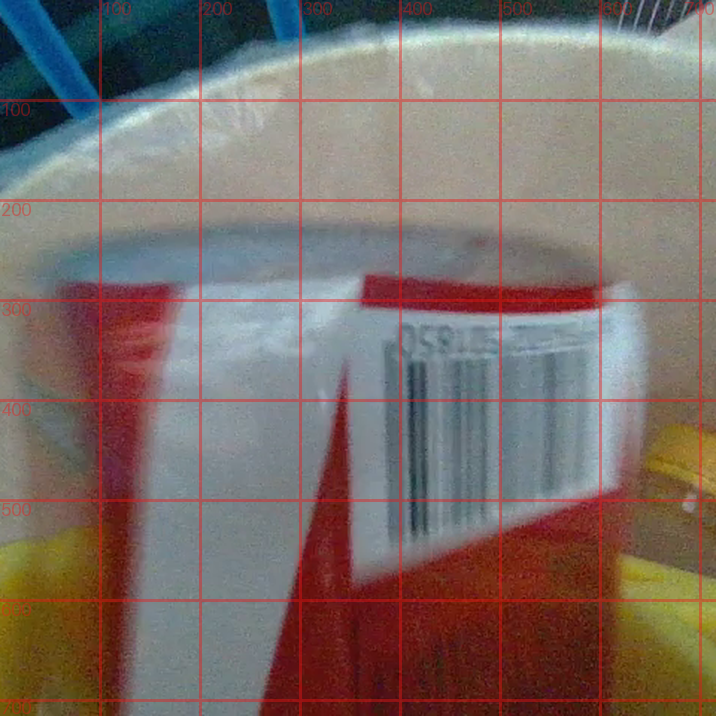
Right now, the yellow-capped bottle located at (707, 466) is 13.4cm from the gripper tips.
